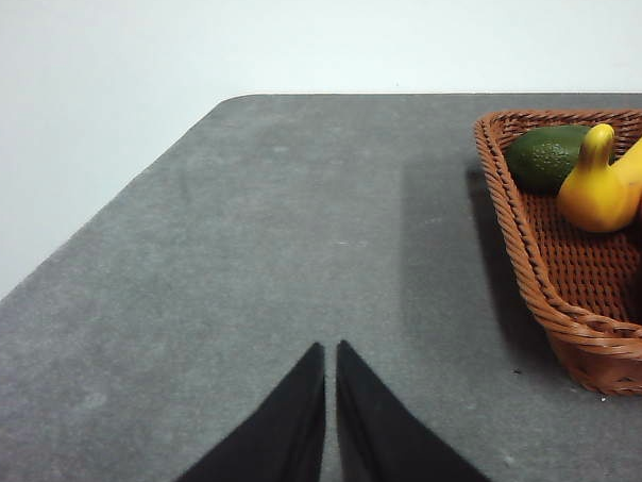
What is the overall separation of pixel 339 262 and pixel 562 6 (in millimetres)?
518

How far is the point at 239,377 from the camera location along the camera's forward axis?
272mm

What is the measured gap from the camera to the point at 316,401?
96 mm

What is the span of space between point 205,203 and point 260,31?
1.170ft

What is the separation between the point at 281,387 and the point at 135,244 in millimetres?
331

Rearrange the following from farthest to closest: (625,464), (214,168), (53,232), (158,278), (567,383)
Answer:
(53,232) > (214,168) > (158,278) > (567,383) > (625,464)

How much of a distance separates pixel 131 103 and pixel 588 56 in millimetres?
671

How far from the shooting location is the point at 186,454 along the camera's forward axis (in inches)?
9.20

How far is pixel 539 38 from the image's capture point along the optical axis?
0.652 metres

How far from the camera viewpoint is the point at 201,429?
0.803 ft

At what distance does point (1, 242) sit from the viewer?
0.884 m

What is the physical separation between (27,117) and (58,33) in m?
0.152

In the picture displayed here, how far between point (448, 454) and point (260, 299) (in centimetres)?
26.0

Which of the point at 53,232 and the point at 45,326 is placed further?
the point at 53,232

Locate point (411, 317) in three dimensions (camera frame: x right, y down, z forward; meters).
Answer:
(0.058, 0.049, 0.305)

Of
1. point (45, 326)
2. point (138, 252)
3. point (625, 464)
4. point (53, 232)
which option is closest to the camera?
point (625, 464)

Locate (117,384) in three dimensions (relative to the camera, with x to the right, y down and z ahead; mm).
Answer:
(-113, 80, 272)

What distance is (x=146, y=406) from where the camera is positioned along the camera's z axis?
0.258m

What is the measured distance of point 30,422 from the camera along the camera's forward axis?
254 millimetres

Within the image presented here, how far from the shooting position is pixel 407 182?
18.26 inches

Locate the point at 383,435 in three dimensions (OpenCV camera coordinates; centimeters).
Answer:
(1.0, 3.2, 7.9)

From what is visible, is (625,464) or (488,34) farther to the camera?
(488,34)

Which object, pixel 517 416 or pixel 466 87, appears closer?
pixel 517 416
